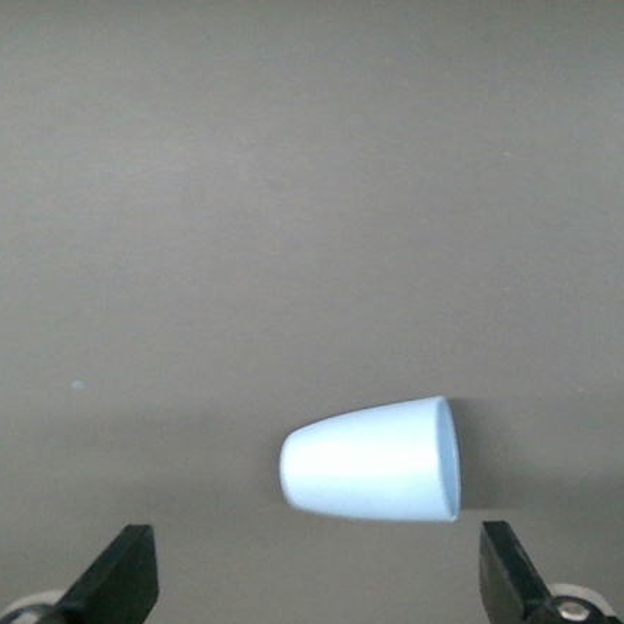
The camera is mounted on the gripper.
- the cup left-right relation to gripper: Right
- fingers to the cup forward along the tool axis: 168 mm
